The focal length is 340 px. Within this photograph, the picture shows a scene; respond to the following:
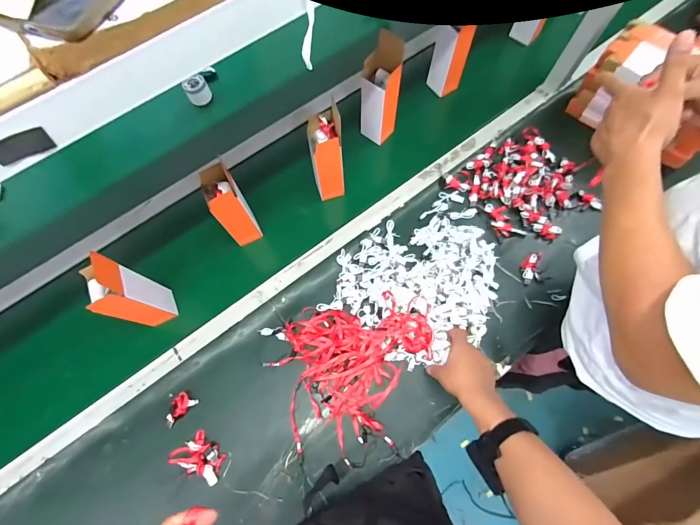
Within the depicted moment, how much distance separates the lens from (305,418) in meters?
0.649

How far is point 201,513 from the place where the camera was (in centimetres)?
34.0

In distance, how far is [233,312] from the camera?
71.5 centimetres

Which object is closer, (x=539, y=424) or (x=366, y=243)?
(x=366, y=243)

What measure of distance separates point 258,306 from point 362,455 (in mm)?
353

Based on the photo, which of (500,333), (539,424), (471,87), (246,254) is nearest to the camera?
(500,333)

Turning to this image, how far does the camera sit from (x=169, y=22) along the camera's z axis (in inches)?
9.91

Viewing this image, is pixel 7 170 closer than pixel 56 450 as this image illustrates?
Yes

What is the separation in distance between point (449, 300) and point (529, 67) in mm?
849

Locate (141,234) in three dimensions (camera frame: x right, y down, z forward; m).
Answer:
(-0.495, -0.067, 0.801)

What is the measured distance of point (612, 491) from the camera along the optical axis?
80.0 cm

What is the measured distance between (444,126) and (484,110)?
14.7 cm

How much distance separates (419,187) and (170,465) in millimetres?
767

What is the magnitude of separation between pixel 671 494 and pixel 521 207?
692 millimetres

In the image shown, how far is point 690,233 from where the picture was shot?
0.397 metres

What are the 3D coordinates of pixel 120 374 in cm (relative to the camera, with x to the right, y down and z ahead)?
(-50.1, 24.4, 73.4)

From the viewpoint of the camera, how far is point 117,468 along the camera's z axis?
0.634 meters

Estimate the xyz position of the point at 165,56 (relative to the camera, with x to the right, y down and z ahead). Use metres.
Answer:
(-0.146, -0.163, 0.268)

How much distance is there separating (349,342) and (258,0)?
1.775 ft

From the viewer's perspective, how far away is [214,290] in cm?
84.7

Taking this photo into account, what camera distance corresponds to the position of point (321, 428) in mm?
640

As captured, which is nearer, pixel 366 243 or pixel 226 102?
pixel 366 243

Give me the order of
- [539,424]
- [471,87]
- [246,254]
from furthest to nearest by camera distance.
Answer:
[539,424]
[471,87]
[246,254]
